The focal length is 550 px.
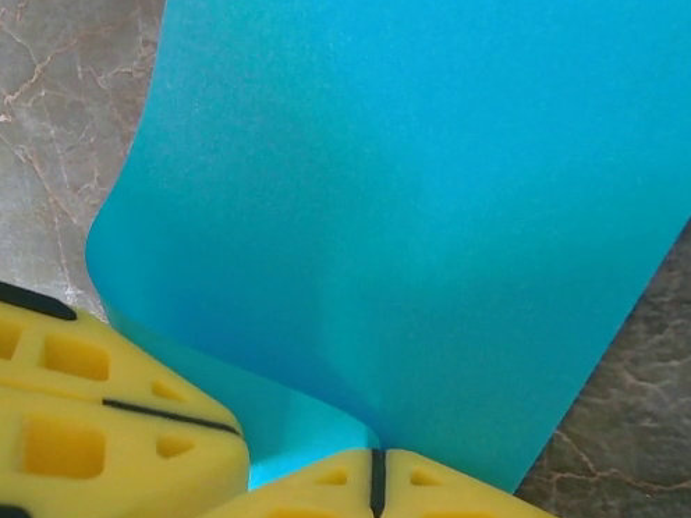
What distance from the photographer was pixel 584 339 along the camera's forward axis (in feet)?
0.23

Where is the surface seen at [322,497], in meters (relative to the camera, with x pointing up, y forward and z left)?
(-0.032, 0.072, 0.003)

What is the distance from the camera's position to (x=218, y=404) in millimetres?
92

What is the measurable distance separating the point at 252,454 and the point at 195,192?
0.176ft

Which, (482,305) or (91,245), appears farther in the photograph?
(91,245)

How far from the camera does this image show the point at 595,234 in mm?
65

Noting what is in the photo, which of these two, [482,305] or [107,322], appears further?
[107,322]

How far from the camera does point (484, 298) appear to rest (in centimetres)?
7.6

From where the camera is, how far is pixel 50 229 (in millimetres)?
143

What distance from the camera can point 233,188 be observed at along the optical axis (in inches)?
4.02

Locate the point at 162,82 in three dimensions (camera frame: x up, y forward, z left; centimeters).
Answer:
(3.4, 10.8, 3.5)

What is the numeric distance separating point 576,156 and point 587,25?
0.049 ft

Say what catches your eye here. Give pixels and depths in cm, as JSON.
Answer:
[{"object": "paper", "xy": [463, 180], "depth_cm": 7.5}]

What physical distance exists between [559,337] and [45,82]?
0.13 meters

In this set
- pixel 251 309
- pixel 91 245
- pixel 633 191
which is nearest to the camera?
pixel 633 191

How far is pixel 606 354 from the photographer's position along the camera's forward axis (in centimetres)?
6.8

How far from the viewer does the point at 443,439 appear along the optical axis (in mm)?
84

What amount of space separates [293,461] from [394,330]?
3.8 cm
